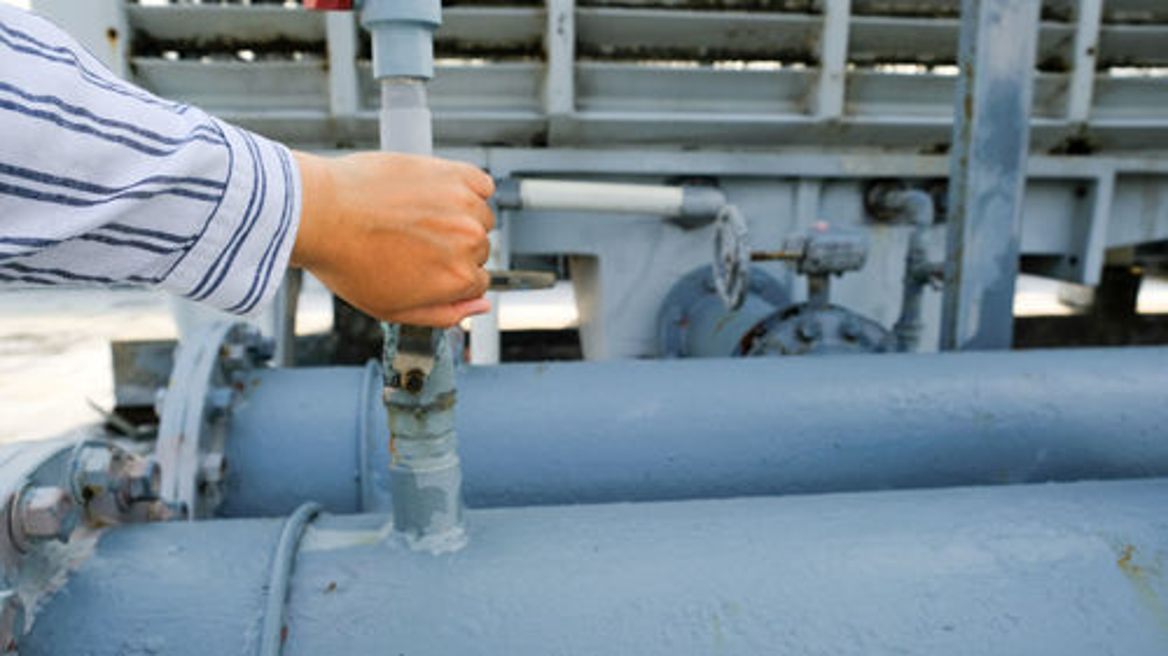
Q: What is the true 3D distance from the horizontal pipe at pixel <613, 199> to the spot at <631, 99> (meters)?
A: 0.18 m
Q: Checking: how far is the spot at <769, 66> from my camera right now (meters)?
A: 1.63 m
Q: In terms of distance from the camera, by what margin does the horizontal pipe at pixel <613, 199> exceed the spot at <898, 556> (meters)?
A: 0.75 m
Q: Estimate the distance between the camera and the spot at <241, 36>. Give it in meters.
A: 1.52 m
